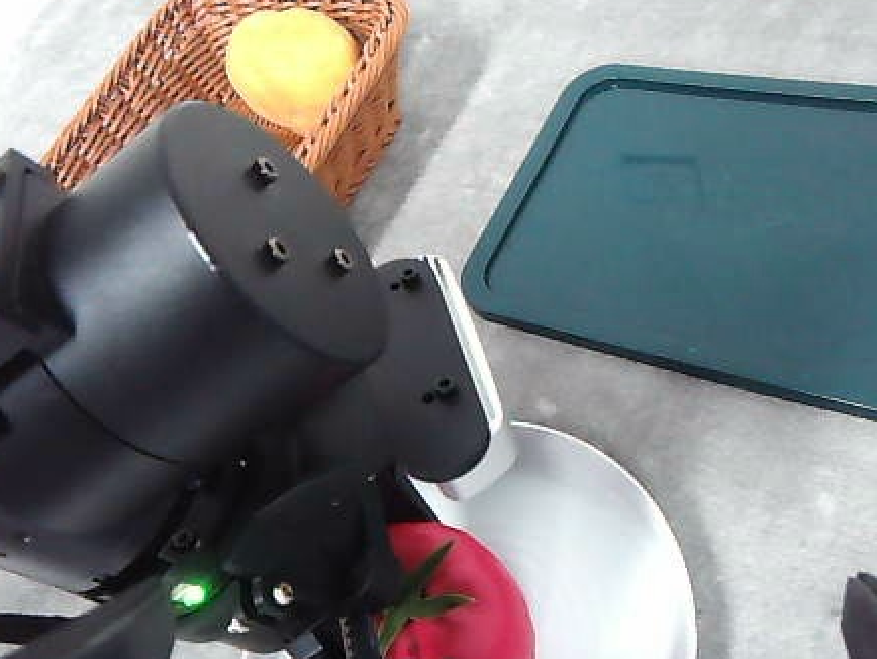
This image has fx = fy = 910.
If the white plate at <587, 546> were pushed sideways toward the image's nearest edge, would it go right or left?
Right.
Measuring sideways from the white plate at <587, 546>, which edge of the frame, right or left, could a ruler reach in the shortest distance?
Right.
